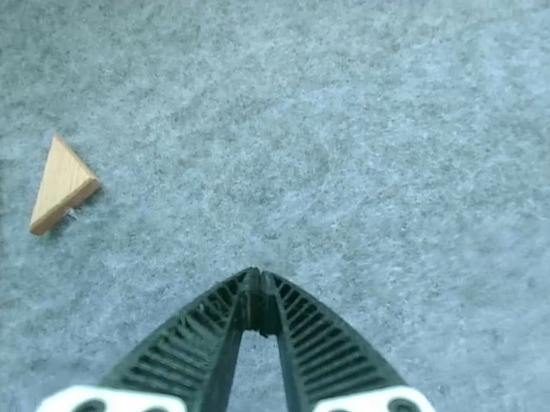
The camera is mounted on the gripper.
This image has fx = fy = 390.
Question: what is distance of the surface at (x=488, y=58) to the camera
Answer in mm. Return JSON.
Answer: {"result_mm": 175}

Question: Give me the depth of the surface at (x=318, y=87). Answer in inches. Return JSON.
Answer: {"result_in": 7.1}

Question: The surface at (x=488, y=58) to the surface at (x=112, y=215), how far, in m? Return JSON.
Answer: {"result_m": 0.182}

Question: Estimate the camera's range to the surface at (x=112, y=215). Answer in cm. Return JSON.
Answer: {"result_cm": 17.2}

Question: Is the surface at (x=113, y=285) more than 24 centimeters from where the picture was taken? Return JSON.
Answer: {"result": false}

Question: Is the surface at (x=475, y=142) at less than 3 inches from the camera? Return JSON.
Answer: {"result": false}

